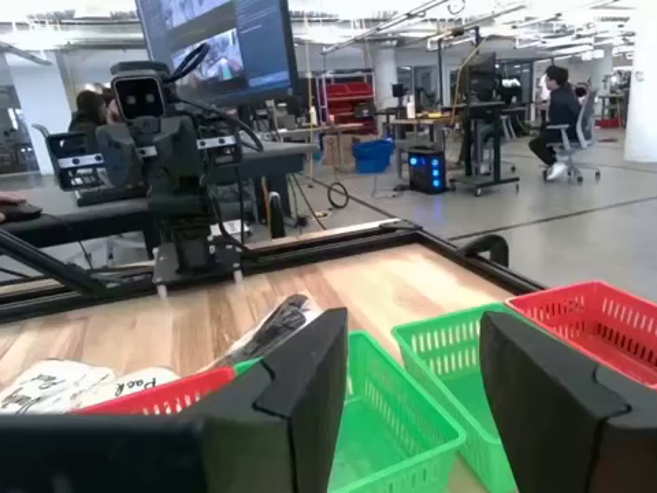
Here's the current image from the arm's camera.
the spot at pixel (117, 149) or the spot at pixel (556, 118) nearer to camera The spot at pixel (117, 149)
the spot at pixel (127, 78) or the spot at pixel (416, 184) nearer to camera The spot at pixel (127, 78)
the spot at pixel (99, 296) or the spot at pixel (516, 91) nearer to camera The spot at pixel (99, 296)
I'd like the distance from the camera to the spot at pixel (574, 470). Roughly 2.4 inches
Measure the straight-line distance from the spot at pixel (127, 78) to the spot at pixel (574, 470). Roughly 20.6 inches
